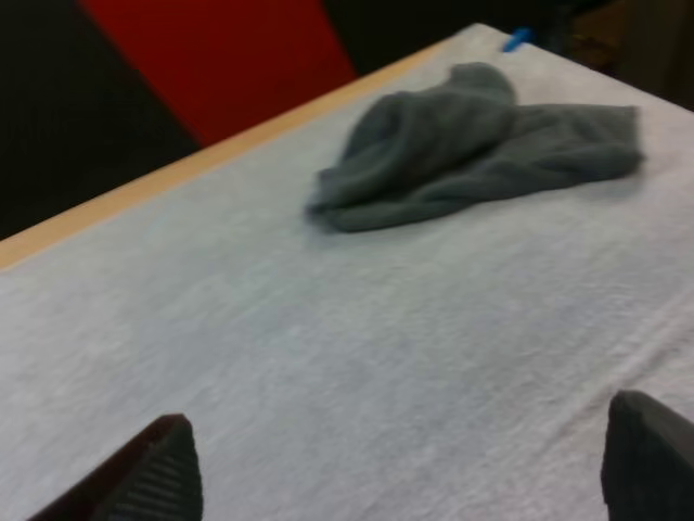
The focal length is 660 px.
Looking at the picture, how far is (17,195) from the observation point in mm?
853

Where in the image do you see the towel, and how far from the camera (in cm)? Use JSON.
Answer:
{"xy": [472, 147], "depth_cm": 58.2}

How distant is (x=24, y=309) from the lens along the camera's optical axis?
0.53 meters

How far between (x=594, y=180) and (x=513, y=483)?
0.29 m

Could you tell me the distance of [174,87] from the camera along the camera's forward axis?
931mm

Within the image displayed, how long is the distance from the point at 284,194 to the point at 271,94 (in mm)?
513

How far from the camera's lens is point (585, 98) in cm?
65.1

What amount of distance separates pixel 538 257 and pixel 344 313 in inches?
6.25

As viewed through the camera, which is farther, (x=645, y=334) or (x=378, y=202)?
(x=378, y=202)

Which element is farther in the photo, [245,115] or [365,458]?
[245,115]

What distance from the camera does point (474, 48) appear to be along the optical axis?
73.4cm

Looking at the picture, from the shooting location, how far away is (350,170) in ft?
1.84

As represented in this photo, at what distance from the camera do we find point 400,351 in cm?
47.1

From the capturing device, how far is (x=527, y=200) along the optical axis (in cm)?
56.3

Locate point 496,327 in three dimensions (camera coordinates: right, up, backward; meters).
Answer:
(0.098, -0.040, -0.477)

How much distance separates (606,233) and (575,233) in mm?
24

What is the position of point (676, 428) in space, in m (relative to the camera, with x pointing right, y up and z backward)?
(0.038, -0.019, -0.081)

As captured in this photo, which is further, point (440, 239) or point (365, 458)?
point (440, 239)
